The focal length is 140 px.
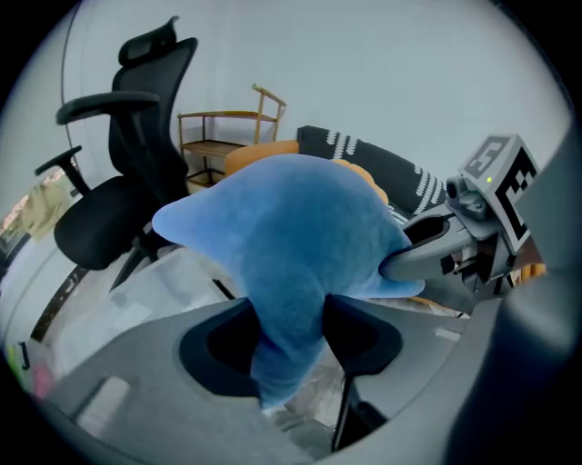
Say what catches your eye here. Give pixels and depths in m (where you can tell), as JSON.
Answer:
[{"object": "wooden chair", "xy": [223, 136], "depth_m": 0.928}, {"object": "black office chair", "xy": [127, 183]}]

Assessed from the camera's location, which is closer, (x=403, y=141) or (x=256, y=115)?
(x=256, y=115)

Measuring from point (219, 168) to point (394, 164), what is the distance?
1.339 m

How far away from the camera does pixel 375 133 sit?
0.656m

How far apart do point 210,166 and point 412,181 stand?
5.215ft

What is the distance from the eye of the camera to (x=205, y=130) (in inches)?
34.34

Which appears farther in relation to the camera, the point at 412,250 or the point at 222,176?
the point at 222,176

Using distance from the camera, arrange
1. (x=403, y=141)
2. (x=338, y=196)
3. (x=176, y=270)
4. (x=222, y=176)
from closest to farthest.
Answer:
(x=338, y=196)
(x=176, y=270)
(x=403, y=141)
(x=222, y=176)

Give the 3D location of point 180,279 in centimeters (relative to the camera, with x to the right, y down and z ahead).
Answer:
(-36.8, 15.8, 36.9)

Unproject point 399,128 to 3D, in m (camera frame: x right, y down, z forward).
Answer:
(0.658, -0.631, 0.582)

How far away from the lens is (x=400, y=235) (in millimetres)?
123

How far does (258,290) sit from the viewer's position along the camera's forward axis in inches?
3.26

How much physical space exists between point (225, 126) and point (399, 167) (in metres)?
1.298

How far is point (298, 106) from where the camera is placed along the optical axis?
0.705 meters

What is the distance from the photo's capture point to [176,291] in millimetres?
367

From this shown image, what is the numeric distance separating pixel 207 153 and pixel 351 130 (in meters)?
0.883

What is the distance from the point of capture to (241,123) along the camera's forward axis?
852 millimetres

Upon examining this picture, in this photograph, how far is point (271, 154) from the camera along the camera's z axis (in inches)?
20.43
